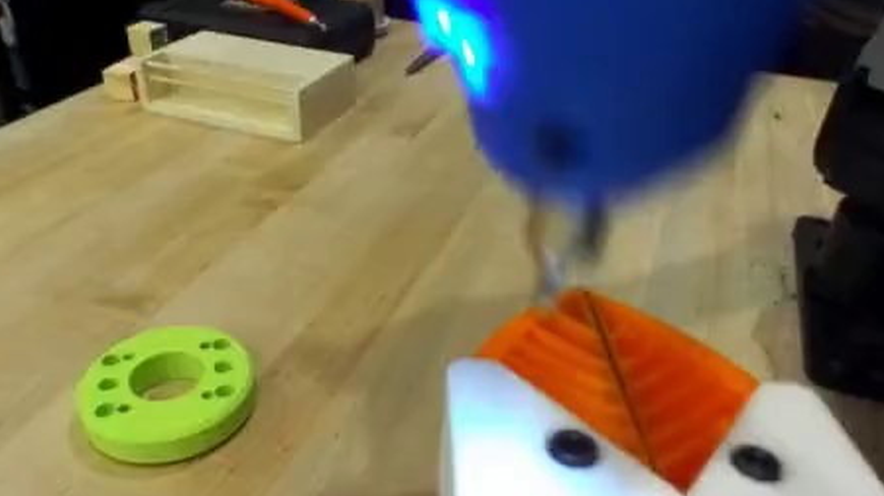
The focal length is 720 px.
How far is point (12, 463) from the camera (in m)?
0.349
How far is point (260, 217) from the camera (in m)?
0.553
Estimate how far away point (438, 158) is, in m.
0.650
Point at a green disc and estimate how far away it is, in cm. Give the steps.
Position in the image: (164, 396)
Edge pixels: (80, 411), (253, 377)
Apparent size = √((253 - 80)² + (411 - 377)²) = 176 px
Actual size ≈ 8.5 cm
Distance from the camera = focal length × actual size / apparent size = 720 × 8.5 / 176 = 34.8 cm
